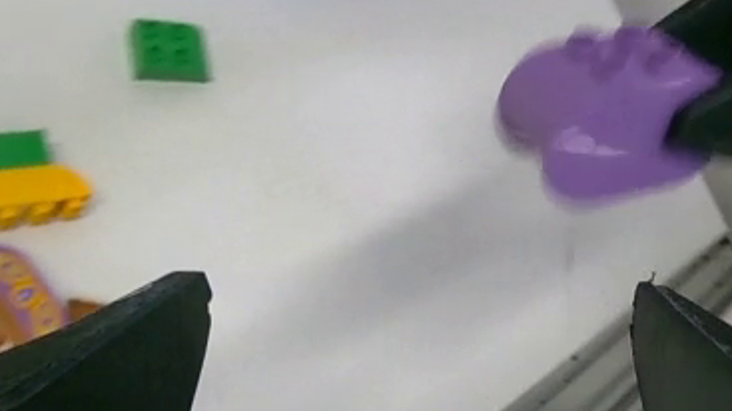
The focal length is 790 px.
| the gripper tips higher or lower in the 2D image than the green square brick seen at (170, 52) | lower |
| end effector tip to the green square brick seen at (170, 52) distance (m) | 0.374 |
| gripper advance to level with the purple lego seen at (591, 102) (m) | 0.075 |
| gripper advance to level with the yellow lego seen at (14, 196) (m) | 0.164 |
